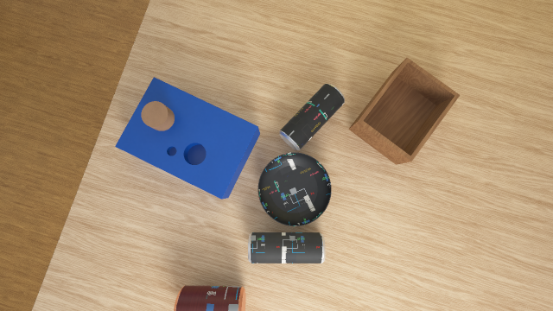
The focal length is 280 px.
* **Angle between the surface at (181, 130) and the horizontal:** 0°
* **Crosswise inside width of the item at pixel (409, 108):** 10.2 centimetres
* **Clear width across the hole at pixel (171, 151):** 1.7 centimetres
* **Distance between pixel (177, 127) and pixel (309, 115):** 23.6 centimetres
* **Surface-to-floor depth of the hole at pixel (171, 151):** 1.0 centimetres
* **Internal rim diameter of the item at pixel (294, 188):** 13.2 centimetres
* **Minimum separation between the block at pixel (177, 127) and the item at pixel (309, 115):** 3.8 centimetres
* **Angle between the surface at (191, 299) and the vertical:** 45°
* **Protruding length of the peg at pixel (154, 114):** 3.1 centimetres
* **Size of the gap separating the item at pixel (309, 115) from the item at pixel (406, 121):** 3.8 centimetres
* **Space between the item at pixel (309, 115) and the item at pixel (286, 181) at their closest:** 0.5 centimetres
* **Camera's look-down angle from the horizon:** 83°
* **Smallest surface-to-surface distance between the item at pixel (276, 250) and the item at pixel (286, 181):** 1.2 centimetres
